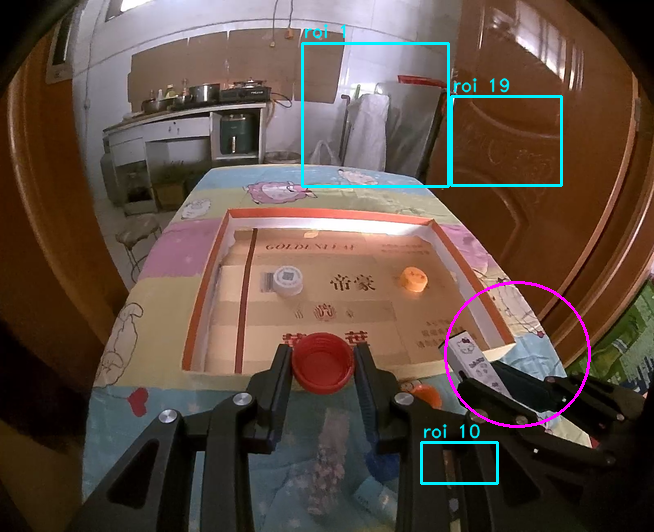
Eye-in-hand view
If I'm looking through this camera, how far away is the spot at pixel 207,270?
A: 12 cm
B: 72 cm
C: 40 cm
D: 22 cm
D
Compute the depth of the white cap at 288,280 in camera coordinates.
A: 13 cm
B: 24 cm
B
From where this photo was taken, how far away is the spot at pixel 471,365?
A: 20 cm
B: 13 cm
B
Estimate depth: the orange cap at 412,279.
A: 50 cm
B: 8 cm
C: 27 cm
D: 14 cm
C
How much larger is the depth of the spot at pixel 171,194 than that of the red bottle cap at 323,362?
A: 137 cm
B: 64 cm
A
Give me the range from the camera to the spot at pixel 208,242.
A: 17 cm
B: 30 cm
B
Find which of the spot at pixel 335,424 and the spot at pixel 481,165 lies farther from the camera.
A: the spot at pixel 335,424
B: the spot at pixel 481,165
B
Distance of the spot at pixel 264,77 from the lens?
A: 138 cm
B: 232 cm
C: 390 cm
A
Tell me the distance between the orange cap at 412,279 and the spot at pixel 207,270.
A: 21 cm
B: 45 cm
A
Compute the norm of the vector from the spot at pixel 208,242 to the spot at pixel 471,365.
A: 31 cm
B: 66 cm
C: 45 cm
A
